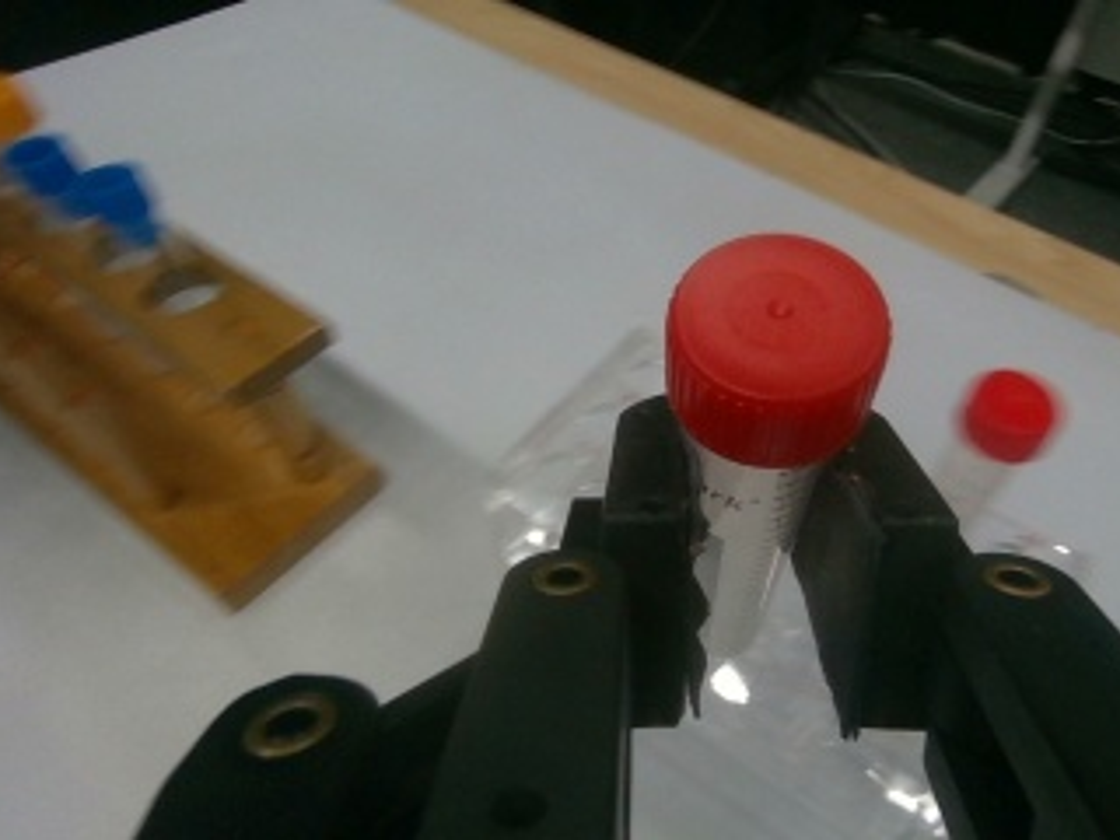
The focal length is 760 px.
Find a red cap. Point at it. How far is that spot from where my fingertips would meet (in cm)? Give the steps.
Where the fingertips would meet: at (731, 463), depth ≈ 11.2 cm
Red cap: at (778, 313), depth ≈ 6.9 cm
Forward = object depth − fingertip depth = 6.9 − 11.2 = -4.3 cm
Right of the fingertips ≈ 0.1 cm
Down from the fingertips ≈ -1.6 cm
Straight-line distance = √(forward² + right² + down²) = √((-4.3)² + 0.1² + (-1.6)²) = 4.6 cm
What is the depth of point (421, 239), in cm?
39.0
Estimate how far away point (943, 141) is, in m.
1.73
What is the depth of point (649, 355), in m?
0.25
